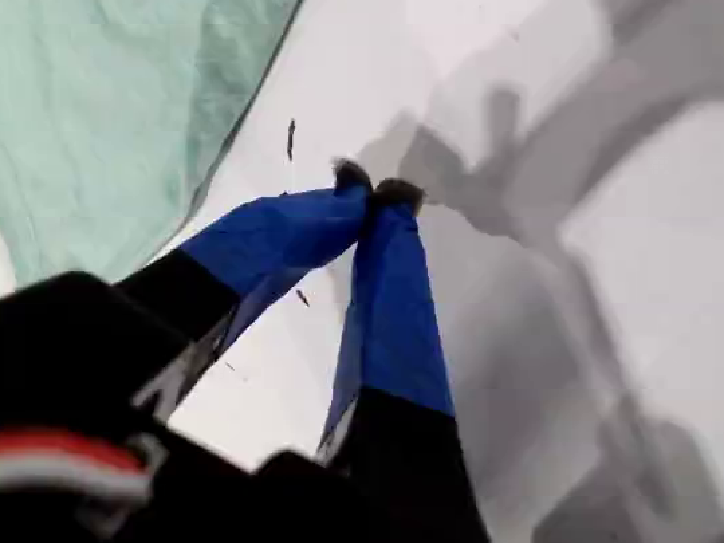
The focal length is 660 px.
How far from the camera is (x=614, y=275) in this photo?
0.153m

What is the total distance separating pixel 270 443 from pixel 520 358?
0.101 metres

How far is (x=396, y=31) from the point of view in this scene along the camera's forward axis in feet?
0.559

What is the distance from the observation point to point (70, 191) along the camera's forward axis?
0.262m

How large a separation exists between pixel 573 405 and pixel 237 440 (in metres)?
0.124

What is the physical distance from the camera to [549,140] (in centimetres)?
15.4

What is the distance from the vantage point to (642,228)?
14.7cm

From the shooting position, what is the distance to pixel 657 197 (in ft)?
0.473

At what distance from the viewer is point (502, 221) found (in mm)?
165

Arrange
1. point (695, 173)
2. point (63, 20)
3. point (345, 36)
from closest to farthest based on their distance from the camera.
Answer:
point (695, 173), point (345, 36), point (63, 20)

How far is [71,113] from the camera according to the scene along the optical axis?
25.1cm

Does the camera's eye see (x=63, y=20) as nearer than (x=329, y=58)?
No

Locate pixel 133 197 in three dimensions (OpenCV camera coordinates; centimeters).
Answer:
(-8.3, -2.7, 24.1)

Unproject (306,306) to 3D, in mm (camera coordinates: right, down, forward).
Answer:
(-18, 11, 207)

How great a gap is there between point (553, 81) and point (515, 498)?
10.9 centimetres

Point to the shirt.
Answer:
(89, 73)

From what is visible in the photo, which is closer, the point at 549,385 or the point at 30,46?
the point at 549,385

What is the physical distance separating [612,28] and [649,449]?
0.317 feet
